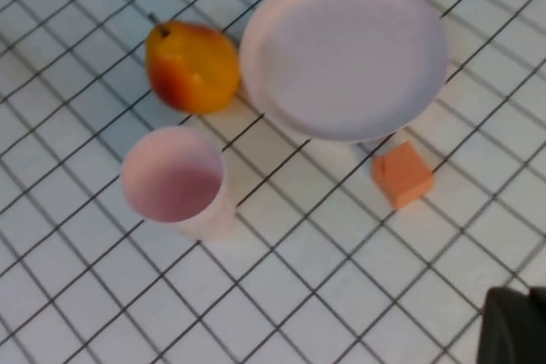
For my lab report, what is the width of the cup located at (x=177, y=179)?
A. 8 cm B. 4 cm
A

